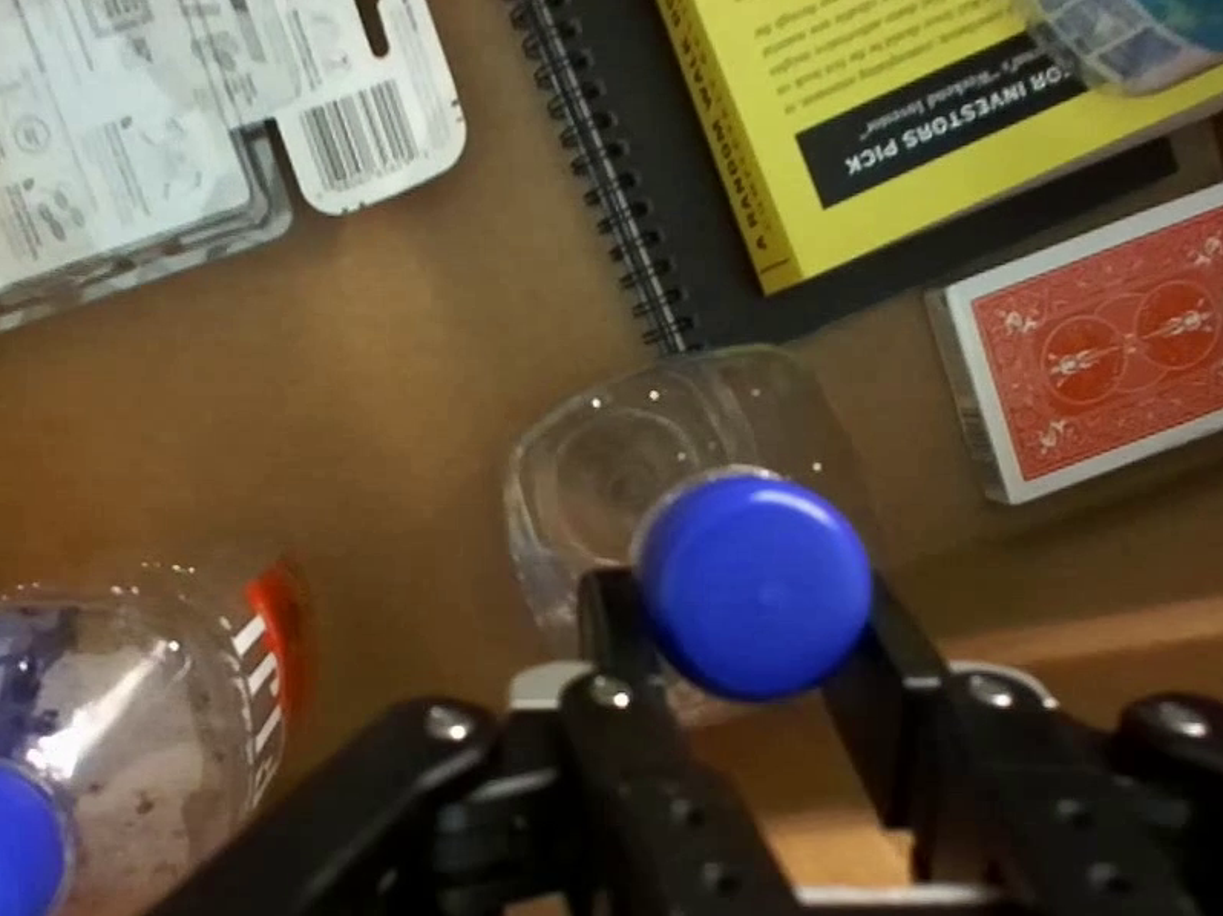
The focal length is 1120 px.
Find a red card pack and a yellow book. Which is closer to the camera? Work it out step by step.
Red card pack: at (1130, 337), depth ≈ 31.4 cm
Yellow book: at (900, 135), depth ≈ 28.2 cm
Depths: 28.2 < 31.4
Answer: yellow book
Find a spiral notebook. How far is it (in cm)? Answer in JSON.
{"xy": [658, 242], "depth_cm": 31.1}
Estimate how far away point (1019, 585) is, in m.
0.287
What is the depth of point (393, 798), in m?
0.107
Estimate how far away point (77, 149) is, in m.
0.287
